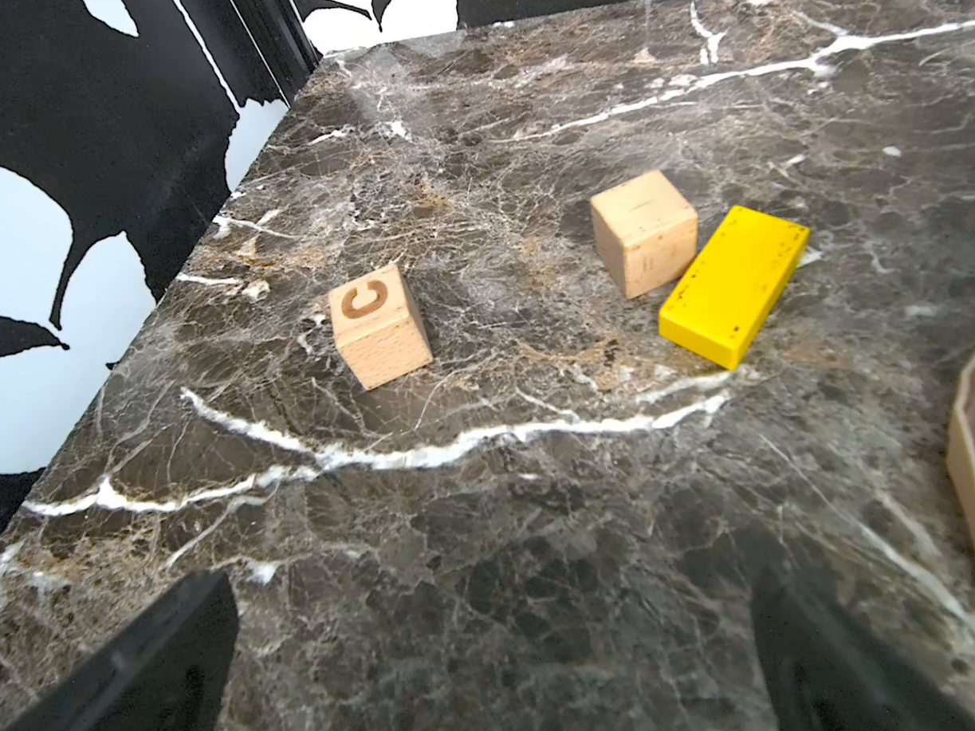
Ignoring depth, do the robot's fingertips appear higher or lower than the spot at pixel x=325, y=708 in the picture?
Higher.
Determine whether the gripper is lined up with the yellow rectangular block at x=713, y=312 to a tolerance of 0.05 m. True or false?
false
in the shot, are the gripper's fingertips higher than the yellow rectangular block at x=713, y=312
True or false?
False.
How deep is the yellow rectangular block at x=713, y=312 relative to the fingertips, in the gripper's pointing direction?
9.6 cm forward.
